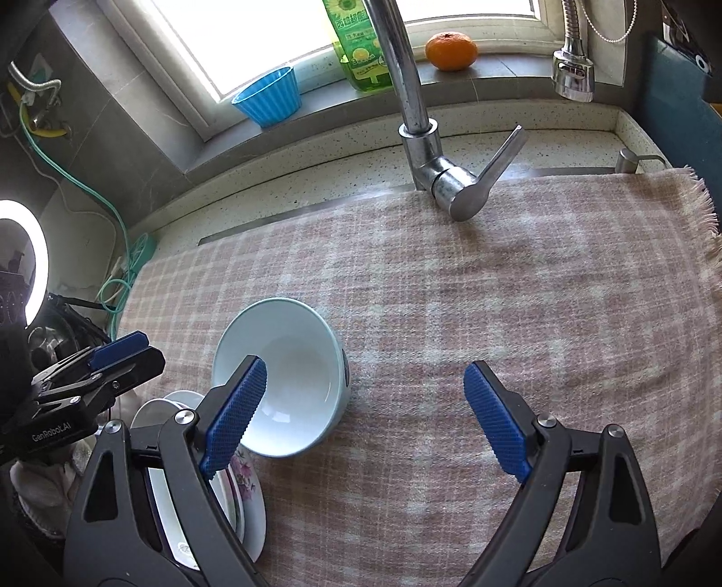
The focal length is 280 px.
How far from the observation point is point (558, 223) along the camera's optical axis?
207mm

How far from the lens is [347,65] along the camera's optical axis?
0.286 metres

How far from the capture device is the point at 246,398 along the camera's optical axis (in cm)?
9.1

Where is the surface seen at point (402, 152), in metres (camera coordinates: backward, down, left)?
(-0.364, -0.190, -0.058)

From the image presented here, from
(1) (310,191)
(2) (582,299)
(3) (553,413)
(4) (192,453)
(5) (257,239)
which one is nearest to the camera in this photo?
(4) (192,453)

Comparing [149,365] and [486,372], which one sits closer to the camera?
[486,372]

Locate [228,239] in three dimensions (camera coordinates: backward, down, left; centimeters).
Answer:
(-36.0, -6.5, 18.9)

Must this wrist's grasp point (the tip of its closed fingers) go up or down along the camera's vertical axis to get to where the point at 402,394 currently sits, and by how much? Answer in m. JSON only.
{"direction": "down", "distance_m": 0.044}

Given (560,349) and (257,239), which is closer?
(560,349)

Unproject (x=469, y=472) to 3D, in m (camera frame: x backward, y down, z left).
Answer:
(-0.152, 0.131, -0.075)

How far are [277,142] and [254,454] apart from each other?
1.396ft

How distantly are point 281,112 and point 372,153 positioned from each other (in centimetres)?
15.8

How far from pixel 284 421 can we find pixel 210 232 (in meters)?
0.392

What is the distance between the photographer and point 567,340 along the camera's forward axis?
0.165 metres

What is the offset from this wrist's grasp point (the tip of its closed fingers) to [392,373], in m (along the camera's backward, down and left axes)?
(-0.073, 0.030, -0.022)

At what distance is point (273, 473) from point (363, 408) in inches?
4.15

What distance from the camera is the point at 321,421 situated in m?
0.170

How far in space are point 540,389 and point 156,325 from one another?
475mm

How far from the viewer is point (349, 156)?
1.304 feet

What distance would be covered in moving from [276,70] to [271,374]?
47.1 cm

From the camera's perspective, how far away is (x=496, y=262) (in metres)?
0.213

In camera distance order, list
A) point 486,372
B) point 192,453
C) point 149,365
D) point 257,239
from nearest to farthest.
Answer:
point 192,453 < point 486,372 < point 149,365 < point 257,239

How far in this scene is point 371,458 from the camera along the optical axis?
178 mm

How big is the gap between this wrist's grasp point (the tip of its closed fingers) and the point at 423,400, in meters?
0.085

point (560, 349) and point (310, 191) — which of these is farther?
point (310, 191)

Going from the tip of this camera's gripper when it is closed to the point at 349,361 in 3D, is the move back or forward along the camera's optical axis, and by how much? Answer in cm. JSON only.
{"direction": "forward", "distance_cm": 8.9}

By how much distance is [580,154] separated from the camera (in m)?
0.259
